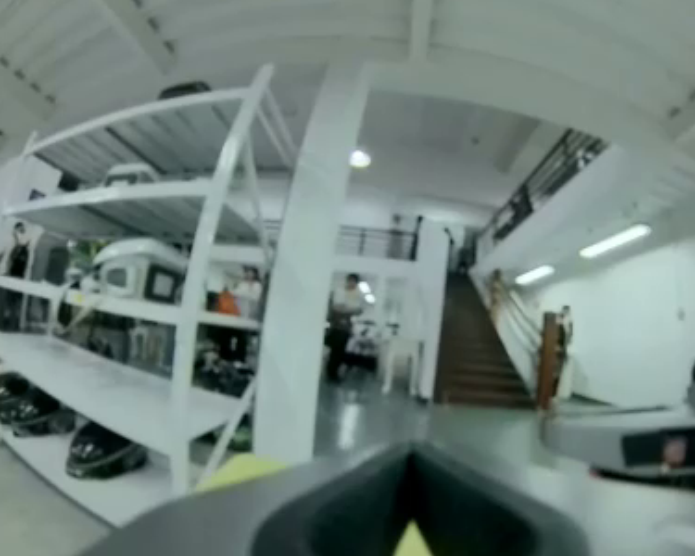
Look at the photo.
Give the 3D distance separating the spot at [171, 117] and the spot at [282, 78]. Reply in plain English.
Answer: approx 3.4 feet
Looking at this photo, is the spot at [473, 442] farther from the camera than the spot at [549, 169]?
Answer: No
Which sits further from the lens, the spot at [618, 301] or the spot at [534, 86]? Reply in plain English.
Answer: My answer is the spot at [618, 301].
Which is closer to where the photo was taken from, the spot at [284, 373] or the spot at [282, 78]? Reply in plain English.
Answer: The spot at [284, 373], it seems.
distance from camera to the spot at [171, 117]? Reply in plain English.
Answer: Maybe 3.8 feet.
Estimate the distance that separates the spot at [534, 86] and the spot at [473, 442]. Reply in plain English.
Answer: Looks like 8.4 feet.
